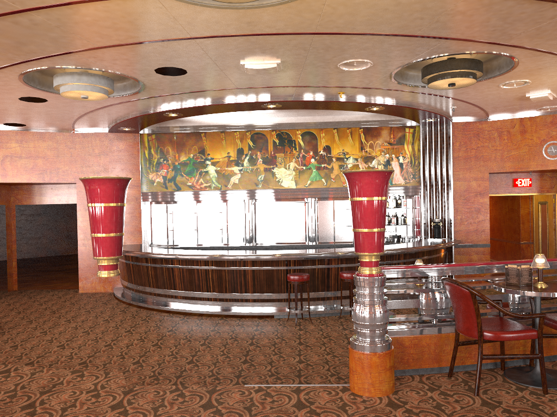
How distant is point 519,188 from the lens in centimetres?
1073

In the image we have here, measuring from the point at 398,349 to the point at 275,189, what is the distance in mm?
7172

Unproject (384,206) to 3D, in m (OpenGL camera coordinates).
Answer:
(0.77, 0.06, -3.50)

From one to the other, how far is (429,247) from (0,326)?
727cm

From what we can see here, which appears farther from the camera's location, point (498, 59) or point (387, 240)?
point (387, 240)

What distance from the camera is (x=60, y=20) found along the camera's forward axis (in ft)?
15.1

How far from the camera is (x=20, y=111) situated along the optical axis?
8550 mm

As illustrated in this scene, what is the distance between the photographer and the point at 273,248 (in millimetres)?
10591

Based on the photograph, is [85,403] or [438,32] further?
[438,32]

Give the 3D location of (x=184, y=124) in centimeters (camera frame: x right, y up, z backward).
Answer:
(-212, 205, -1082)

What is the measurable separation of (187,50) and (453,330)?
409 centimetres

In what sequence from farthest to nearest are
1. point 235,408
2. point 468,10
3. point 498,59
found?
point 498,59
point 468,10
point 235,408

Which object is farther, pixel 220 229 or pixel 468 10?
pixel 220 229

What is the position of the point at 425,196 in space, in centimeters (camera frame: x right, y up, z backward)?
(322, 41, -1055)

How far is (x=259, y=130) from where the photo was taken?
10.7 metres

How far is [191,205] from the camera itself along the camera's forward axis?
11.1m

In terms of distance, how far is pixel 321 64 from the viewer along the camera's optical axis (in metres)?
6.19

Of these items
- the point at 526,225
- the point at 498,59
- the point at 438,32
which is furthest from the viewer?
the point at 526,225

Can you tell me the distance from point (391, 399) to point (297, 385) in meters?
0.72

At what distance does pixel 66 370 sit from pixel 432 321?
3.14 metres

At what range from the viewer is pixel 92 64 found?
19.7 ft

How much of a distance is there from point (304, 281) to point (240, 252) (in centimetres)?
134

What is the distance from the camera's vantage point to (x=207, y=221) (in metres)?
11.1
